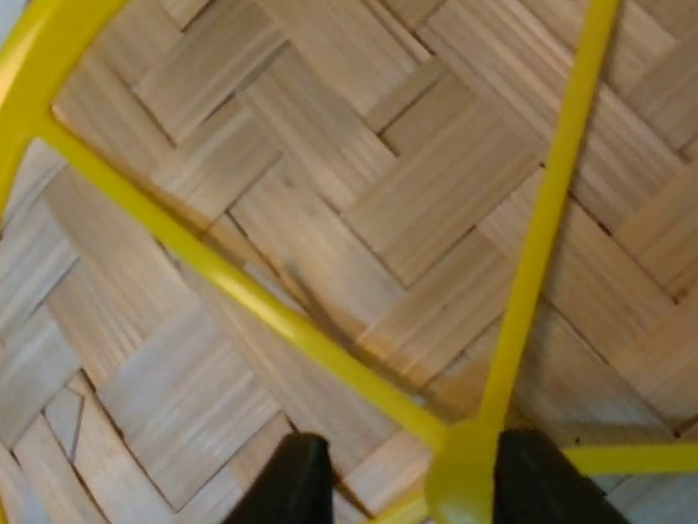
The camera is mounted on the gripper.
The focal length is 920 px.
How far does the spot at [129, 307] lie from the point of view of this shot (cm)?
Estimated at 16.5 cm.
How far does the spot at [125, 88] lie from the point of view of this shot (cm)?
Estimated at 16.6 cm.
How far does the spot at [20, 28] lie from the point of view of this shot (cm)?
Estimated at 17.3 cm.
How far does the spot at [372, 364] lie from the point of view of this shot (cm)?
Estimated at 14.7 cm.
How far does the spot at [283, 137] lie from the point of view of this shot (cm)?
Estimated at 15.4 cm.
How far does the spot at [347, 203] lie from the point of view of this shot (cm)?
Estimated at 14.9 cm.
